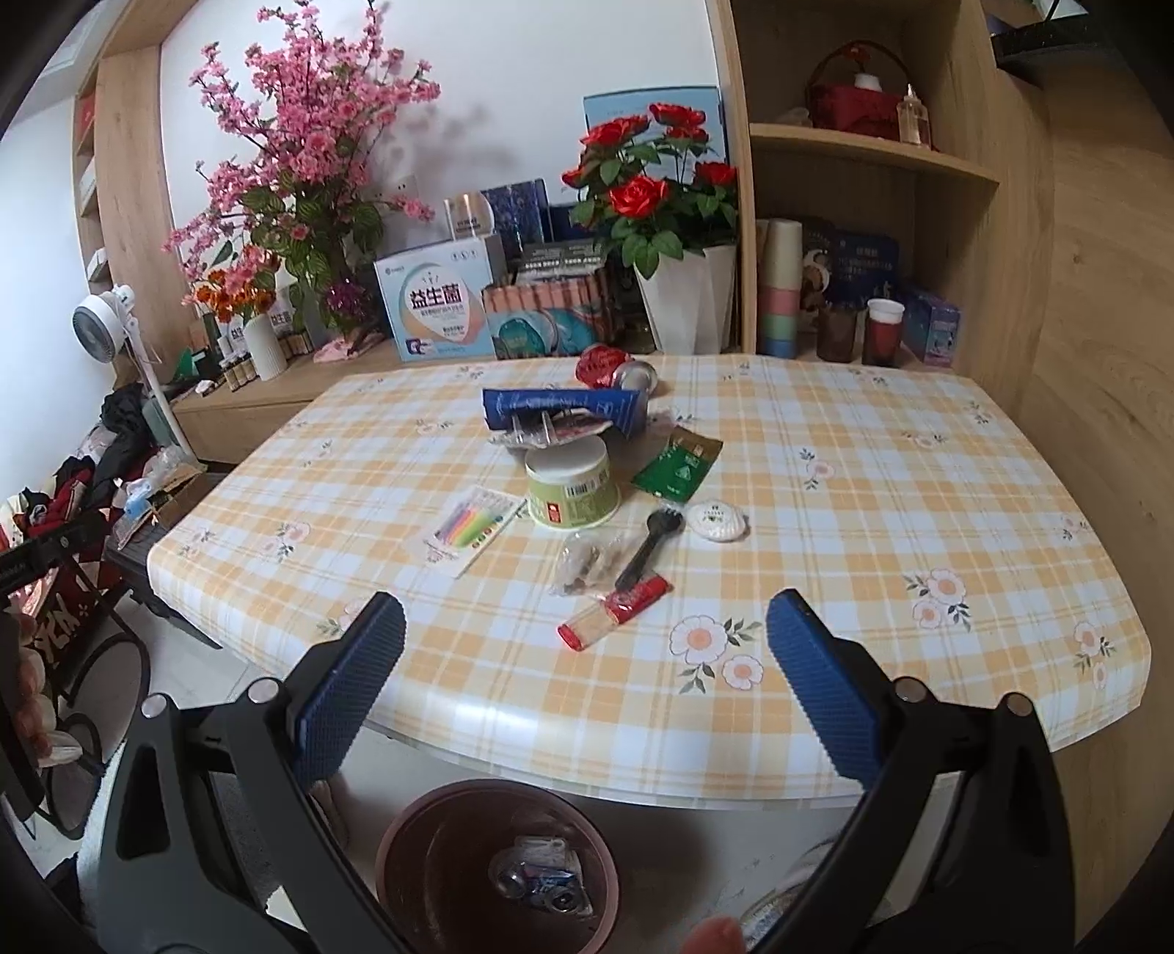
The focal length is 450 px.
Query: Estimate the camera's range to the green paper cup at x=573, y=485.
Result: 37.0 cm.
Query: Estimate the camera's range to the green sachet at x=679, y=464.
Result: 42.5 cm.
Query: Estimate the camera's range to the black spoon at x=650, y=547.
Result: 34.9 cm.
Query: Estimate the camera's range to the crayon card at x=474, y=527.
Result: 40.5 cm.
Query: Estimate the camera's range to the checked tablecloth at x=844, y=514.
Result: 35.8 cm.
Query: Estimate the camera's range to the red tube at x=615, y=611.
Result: 30.4 cm.
